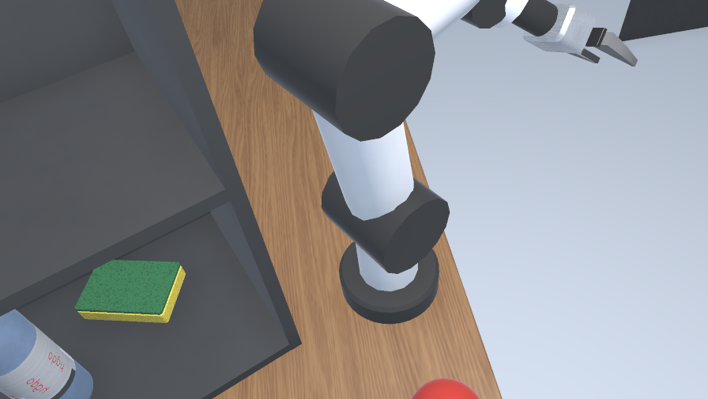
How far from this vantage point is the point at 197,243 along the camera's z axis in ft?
2.28

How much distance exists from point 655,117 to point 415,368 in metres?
2.00

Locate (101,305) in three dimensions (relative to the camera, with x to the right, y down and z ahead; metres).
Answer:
(-0.298, 0.125, 0.613)

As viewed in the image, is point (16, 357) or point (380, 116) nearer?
point (380, 116)

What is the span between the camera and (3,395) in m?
0.58

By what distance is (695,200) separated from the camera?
182.1cm

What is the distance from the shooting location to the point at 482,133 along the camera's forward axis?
7.041 ft

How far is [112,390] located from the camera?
0.57 meters

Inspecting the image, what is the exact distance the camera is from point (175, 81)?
346 millimetres

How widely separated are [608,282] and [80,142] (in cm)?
161.8

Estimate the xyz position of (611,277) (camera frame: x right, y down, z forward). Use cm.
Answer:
(81.9, 24.8, 165.4)

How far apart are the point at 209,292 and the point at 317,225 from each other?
0.17m

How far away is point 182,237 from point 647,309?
144.4cm

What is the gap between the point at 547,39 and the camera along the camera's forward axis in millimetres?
655

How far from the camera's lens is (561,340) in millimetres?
1533

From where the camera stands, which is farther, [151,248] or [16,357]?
[151,248]

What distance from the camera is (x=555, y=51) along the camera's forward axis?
68.8 cm

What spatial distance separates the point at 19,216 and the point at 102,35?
0.21 metres

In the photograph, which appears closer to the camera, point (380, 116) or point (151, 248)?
point (380, 116)

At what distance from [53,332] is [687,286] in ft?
5.61

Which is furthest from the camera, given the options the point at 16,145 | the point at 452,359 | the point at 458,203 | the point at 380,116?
the point at 458,203

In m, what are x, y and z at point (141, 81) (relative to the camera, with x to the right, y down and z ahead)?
(-0.203, -0.113, 0.497)

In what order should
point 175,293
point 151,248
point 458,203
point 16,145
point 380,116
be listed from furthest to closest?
1. point 458,203
2. point 151,248
3. point 175,293
4. point 16,145
5. point 380,116
